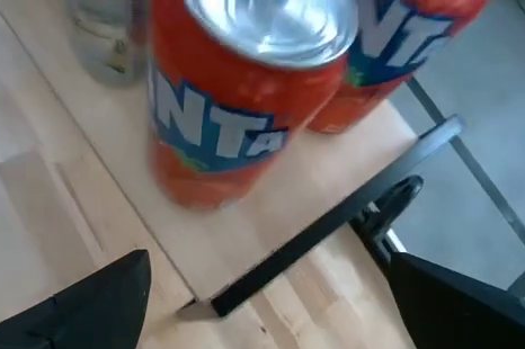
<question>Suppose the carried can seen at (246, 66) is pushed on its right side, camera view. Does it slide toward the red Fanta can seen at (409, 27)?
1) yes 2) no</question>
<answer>2)</answer>
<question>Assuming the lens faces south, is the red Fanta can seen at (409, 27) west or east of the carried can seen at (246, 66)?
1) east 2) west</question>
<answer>2)</answer>
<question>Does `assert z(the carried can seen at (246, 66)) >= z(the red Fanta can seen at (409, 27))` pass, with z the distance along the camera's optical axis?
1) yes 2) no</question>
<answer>2)</answer>
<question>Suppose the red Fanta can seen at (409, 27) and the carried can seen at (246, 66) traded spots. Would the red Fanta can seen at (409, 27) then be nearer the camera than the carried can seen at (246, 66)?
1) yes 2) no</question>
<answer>1)</answer>
